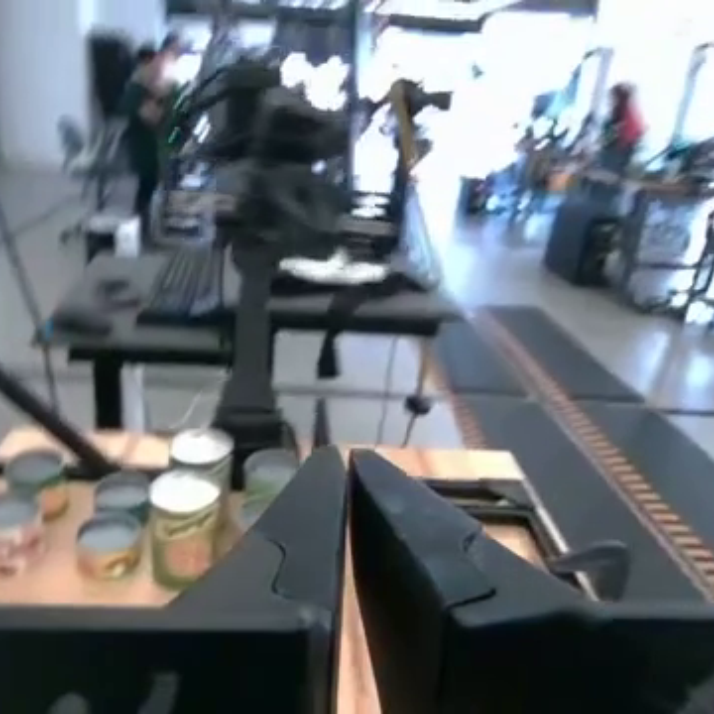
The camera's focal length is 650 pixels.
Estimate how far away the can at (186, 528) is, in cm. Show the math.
Actual size ≈ 6.2 cm
Edge pixels: (151, 528), (217, 528)
Apparent size = 217 − 151 = 66 px
Distance from the camera = focal length × actual size ÷ apparent size = 650 × 6.2 ÷ 66 = 61.1 cm
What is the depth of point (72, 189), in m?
5.445
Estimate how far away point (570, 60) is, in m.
5.038
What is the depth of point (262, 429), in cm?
78.5
